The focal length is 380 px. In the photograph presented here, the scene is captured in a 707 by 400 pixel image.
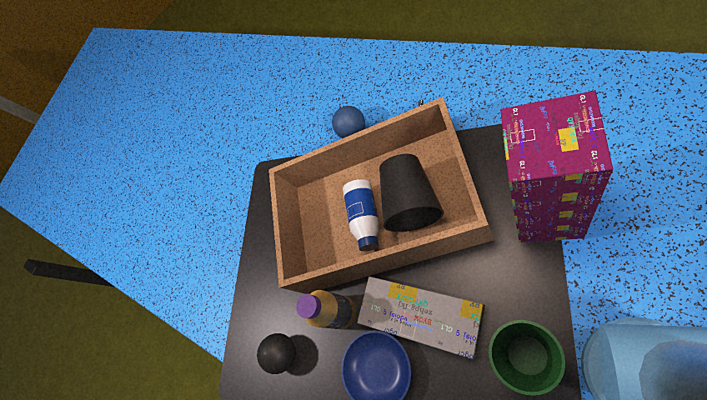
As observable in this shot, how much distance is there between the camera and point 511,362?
1.501 feet

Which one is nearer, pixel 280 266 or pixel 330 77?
pixel 280 266

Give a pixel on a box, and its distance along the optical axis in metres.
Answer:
(423,316), 0.502 metres

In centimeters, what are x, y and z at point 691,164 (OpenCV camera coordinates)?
(40.5, -4.2, 45.3)

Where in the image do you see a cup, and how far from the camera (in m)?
[527,357], 0.452 m

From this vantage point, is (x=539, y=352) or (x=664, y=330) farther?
(x=539, y=352)

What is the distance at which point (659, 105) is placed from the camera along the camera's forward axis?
0.489m

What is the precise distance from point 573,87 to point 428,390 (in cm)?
46.4

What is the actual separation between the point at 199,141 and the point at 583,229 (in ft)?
2.487

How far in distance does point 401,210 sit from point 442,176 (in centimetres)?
12.2

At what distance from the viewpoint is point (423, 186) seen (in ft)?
1.676

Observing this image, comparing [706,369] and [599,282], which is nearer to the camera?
[706,369]

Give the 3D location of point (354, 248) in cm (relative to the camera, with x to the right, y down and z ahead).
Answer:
(0.2, 7.7, 59.7)

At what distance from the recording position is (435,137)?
1.981 feet

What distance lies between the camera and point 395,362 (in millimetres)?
513

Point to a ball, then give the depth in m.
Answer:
[276, 353], 0.538 m

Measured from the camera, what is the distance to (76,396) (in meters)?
1.922

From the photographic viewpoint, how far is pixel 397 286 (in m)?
0.530

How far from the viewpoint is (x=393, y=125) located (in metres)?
0.566

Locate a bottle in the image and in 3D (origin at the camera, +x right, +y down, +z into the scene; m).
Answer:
[327,310], at (-0.034, 0.145, 0.496)

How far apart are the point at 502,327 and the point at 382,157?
1.084 feet
